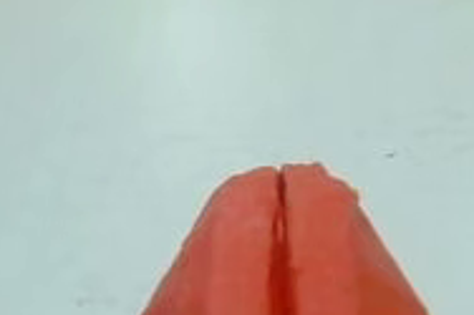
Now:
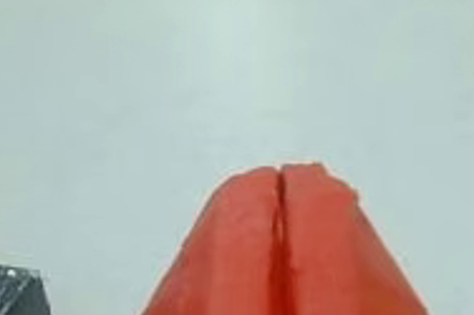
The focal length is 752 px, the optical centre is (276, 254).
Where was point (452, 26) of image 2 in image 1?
[377, 42]
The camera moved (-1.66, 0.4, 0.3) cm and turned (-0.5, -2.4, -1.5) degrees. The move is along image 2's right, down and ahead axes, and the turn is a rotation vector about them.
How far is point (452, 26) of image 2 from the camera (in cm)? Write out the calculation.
In image 1: (377, 42)
Lens distortion: small
Without the rotation = (377, 42) rotated by (0.5, 2.4, 1.5) degrees = (415, 37)
Parallax in x = 415 − 452 = -37 px
Pixels from centre = 415 − 276 = 139 px
Depth = (focal length × move right − pixels from centre × move ahead) ÷ parallax = (752 × (-1.66) − 139 × 0.3) ÷ (-37) = (-1248.32 − 41.7) ÷ (-37) = -1290.02 ÷ (-37) = 34.9 cm
